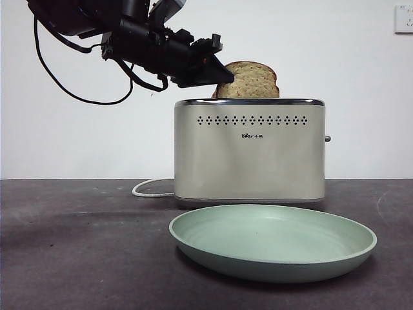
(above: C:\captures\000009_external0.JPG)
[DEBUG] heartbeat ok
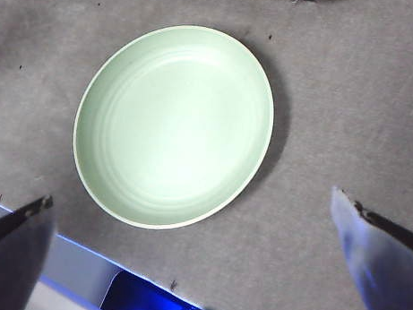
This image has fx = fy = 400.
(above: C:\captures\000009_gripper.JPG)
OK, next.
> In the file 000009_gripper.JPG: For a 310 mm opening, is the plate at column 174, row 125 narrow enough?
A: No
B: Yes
B
